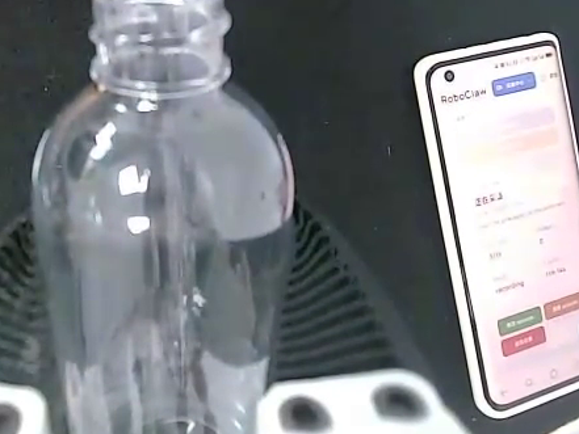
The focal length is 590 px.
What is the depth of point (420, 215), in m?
0.261
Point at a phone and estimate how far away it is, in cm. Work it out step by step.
Pixel: (494, 100)
Opposite edges: (483, 45), (548, 400)
Span in the image = sqrt((548 - 483)**2 + (400 - 45)**2) = 361 px
Real span ~ 16.7 cm
Depth = focal length * real span / span in the image = 590 * 16.7 / 361 = 27.3 cm
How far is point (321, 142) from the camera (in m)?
0.248
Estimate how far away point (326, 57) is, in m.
0.250
